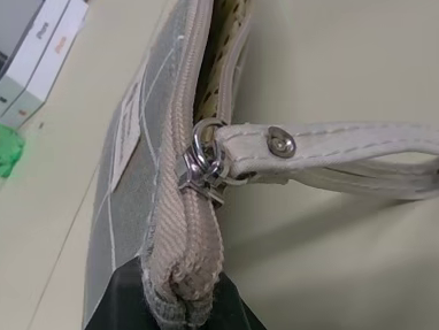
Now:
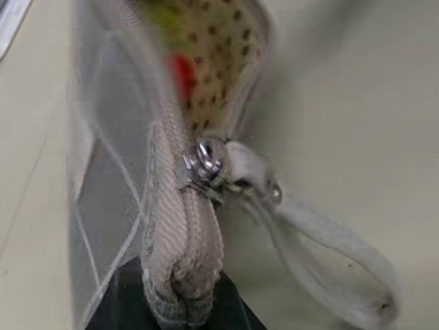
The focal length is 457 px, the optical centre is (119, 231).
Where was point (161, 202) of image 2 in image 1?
moved
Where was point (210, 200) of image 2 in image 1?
on the gripper
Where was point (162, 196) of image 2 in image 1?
moved
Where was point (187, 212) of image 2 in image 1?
moved
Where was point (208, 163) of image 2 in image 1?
moved
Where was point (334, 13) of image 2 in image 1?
out of view
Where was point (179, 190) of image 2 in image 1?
moved
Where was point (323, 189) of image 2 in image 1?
out of view
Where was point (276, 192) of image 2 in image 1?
on the gripper
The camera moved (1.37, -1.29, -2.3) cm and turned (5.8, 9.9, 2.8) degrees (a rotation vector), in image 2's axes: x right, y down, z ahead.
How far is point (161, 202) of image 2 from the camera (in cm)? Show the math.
In image 1: it moved, so can't triangulate
Depth by eye ≈ 7.2 cm
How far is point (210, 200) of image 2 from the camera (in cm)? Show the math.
In image 1: it moves with the camera, so can't triangulate
Depth by eye ≈ 7.4 cm
